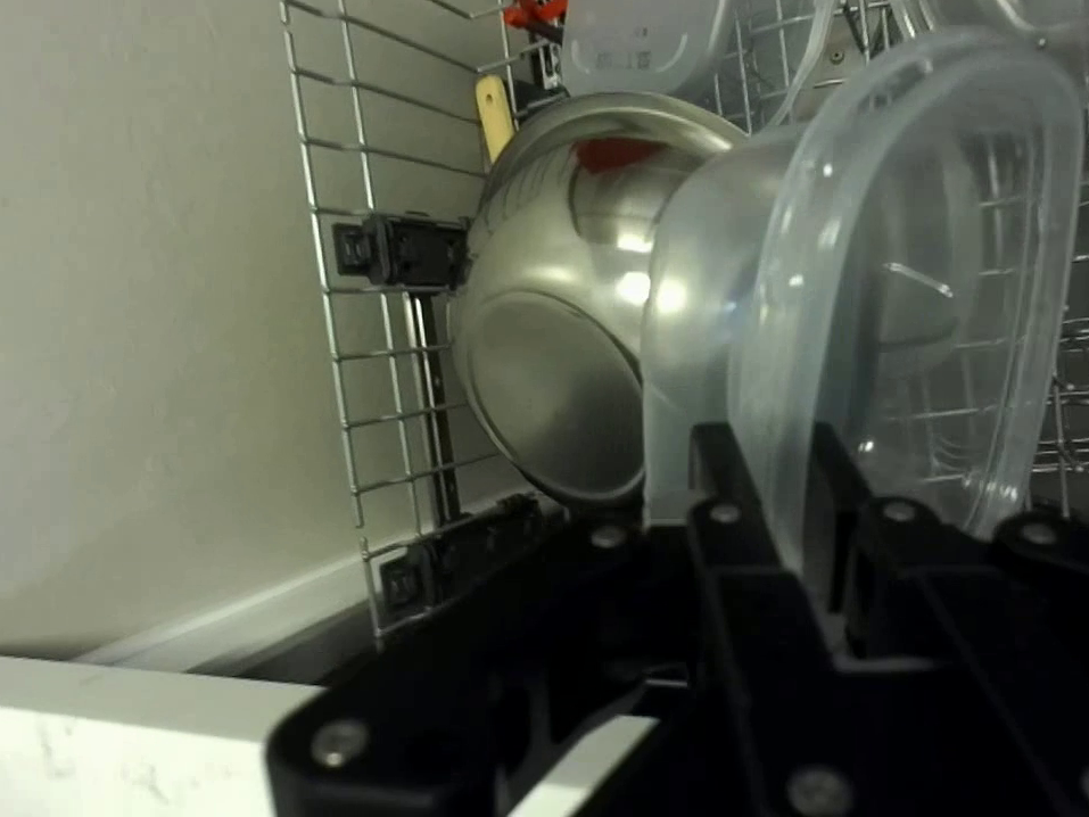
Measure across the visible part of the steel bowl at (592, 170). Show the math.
Actual size ~ 21.5 cm
Opposite edges: (521, 470), (633, 95)
Size in pixels = sqrt((633 - 521)**2 + (470 - 95)**2) = 391 px
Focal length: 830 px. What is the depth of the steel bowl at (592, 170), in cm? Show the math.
Distance from the camera = focal length * actual size / size in pixels = 830 * 21.5 / 391 = 45.6 cm
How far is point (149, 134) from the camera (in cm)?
51.3
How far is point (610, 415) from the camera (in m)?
0.430
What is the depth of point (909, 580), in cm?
10.4
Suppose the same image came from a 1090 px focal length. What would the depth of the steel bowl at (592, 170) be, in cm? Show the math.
Distance from the camera = focal length * actual size / size in pixels = 1090 * 21.5 / 391 = 59.9 cm
